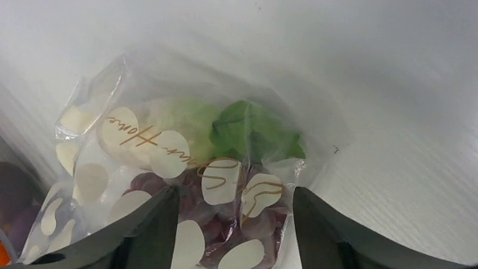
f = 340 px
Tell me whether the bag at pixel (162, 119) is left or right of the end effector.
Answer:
Hmm, left.
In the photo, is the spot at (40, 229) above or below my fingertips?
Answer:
The spot at (40, 229) appears below the fingertips in the photo.
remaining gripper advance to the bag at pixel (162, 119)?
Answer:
The bag at pixel (162, 119): 8.1 cm.
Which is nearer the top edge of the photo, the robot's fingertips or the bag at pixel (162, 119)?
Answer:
The bag at pixel (162, 119) is closer to the top edge than the robot's fingertips.
